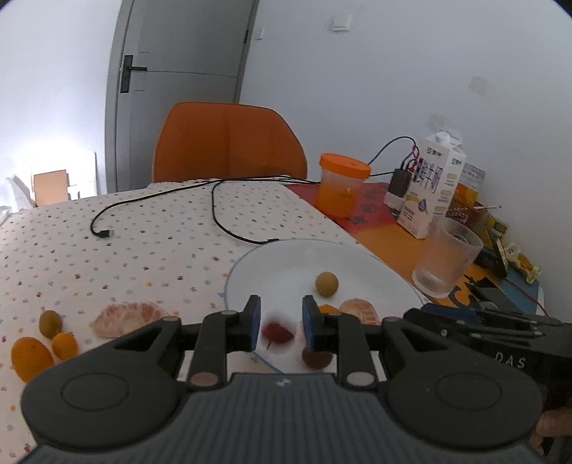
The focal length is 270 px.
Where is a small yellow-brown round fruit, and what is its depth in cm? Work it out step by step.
Pixel: (326, 282)
Edges: (321, 273), (332, 295)
Size in pixels = √((332 - 321)² + (295 - 273)²) = 25 px
Physical size ≈ 2.8 cm
Distance from the camera = focal length · physical size / size in pixels = 270 · 2.8 / 25 = 30.2 cm
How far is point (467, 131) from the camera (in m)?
0.615
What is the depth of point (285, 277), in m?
0.294
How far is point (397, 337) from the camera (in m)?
0.079
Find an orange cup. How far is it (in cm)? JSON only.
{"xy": [344, 174], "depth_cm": 45.9}
